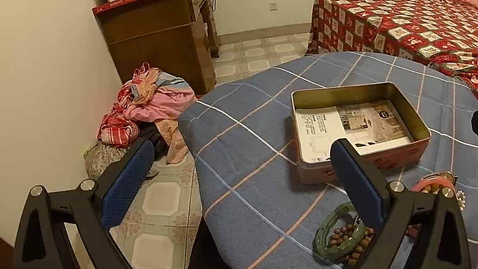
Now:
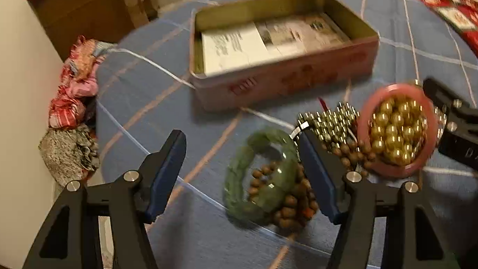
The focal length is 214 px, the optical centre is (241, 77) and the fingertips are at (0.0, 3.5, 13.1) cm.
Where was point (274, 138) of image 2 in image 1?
[352, 208]
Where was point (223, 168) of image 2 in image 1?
[314, 226]
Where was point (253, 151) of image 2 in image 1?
[337, 217]
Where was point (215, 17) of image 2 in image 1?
[306, 99]
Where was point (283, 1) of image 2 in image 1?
[360, 90]
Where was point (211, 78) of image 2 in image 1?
[316, 164]
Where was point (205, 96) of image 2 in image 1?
[304, 173]
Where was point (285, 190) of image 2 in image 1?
[357, 242]
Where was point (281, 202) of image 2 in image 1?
[352, 249]
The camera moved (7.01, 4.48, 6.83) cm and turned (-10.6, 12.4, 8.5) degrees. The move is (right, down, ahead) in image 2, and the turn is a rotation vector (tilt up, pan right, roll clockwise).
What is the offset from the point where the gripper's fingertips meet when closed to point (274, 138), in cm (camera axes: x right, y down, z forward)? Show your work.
In image 1: (352, 208)
Lens distortion: too large to triangulate
Depth ≈ 14.4 cm
Right of the camera ≈ 2.3 cm
Down from the camera ≈ 4.3 cm
Offset = (right, down, depth) - fingertips = (2.3, 4.3, 14.4) - (0.0, 3.5, 13.1) = (2.3, 0.8, 1.3) cm
Between the fingers? maybe
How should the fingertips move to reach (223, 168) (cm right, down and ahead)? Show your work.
In image 1: (314, 226)
Lens distortion: too large to triangulate
Depth ≈ 15.8 cm
Right of the camera ≈ -1.4 cm
Down from the camera ≈ 7.2 cm
Offset = (right, down, depth) - fingertips = (-1.4, 7.2, 15.8) - (0.0, 3.5, 13.1) = (-1.4, 3.7, 2.7) cm
Between the fingers? no
